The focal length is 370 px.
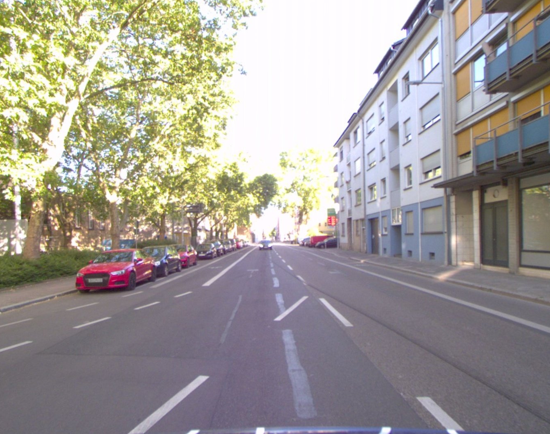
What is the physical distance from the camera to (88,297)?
38.5ft

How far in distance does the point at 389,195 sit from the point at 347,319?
20.6 meters

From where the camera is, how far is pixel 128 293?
12.1m

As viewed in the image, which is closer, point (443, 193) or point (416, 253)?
point (443, 193)

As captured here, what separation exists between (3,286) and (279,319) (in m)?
10.0

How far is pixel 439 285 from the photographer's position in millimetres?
13008

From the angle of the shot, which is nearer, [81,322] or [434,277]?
[81,322]

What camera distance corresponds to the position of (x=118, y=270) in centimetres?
1191

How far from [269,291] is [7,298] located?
8101 millimetres

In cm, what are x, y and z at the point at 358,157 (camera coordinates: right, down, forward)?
(773, -545, 3573)

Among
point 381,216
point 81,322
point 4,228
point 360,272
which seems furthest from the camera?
point 4,228

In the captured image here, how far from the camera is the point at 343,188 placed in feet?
140

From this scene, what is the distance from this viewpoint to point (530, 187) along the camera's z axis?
1267cm

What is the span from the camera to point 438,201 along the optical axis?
19.1 m

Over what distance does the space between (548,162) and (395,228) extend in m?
15.6

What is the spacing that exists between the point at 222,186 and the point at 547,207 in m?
25.0

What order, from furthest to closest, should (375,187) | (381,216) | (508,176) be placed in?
1. (375,187)
2. (381,216)
3. (508,176)

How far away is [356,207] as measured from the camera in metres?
36.3

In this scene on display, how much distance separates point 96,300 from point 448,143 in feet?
53.7

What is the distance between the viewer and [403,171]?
2401cm

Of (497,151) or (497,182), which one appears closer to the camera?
(497,151)

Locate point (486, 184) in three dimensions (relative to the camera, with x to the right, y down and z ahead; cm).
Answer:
(822, -121, 1495)

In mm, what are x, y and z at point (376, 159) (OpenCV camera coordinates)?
(7880, -4373, 29706)
